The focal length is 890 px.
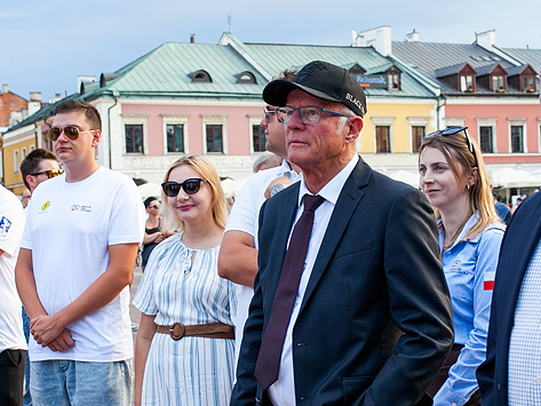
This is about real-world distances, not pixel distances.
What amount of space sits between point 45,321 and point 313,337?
1.88 m

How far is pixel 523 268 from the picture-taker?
234cm

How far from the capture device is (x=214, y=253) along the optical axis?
401 cm

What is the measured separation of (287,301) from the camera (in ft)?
9.45

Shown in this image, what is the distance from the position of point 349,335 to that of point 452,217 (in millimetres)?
1176

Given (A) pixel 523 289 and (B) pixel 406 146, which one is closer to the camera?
(A) pixel 523 289

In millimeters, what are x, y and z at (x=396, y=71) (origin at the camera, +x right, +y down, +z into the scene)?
(6979, -7285, 49183)

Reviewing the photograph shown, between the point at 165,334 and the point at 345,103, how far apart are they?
1504 millimetres

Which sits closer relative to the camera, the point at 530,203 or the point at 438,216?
the point at 530,203

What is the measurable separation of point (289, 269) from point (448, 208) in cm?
106

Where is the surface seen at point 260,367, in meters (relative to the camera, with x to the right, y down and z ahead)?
(-0.03, 0.54, 2.92)

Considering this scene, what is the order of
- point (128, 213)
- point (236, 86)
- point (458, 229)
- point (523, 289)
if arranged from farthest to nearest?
1. point (236, 86)
2. point (128, 213)
3. point (458, 229)
4. point (523, 289)

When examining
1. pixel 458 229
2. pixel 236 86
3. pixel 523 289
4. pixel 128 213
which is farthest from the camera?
pixel 236 86

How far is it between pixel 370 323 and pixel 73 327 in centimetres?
199

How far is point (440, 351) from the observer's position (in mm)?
2658

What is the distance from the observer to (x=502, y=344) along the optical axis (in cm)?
230

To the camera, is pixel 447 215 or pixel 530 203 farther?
pixel 447 215

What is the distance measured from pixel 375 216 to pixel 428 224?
18 cm

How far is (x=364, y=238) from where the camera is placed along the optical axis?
278 cm

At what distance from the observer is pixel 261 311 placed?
10.4 ft

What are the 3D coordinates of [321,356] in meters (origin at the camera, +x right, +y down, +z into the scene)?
(0.16, 0.47, 2.73)

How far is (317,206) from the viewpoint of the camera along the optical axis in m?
3.01

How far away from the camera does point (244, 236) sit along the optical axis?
12.1 ft
